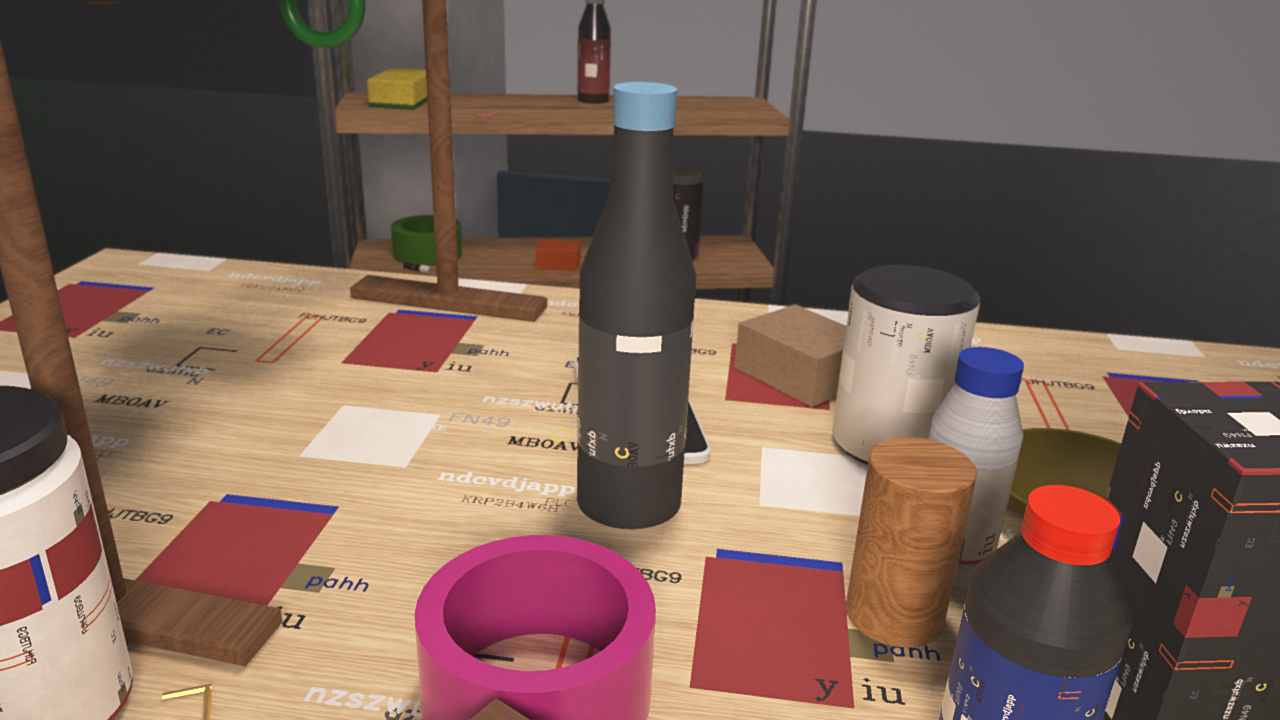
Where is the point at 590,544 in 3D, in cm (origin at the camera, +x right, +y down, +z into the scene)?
(-2.2, 8.3, 44.9)

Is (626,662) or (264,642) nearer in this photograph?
(626,662)

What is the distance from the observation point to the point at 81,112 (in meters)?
4.52

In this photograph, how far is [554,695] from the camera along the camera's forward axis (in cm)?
36.8

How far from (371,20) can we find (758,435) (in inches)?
76.25

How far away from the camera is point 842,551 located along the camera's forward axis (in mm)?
533

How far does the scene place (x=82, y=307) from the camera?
2.579 ft

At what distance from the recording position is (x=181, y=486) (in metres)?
0.56

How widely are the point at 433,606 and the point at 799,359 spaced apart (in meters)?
0.35

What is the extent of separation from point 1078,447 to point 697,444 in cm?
23.1

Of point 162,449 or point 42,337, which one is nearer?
point 42,337

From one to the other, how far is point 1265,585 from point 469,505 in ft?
1.24

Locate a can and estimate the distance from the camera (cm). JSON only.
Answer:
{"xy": [900, 353], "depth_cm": 57.3}

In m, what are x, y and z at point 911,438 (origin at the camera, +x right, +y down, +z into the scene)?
(0.128, 0.037, 0.469)

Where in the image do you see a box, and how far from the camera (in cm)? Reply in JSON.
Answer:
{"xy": [793, 352], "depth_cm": 68.0}

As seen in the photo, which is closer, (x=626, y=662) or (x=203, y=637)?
(x=626, y=662)

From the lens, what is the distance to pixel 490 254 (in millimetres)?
1582

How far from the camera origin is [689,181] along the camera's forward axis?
5.000 ft

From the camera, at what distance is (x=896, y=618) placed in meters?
0.46
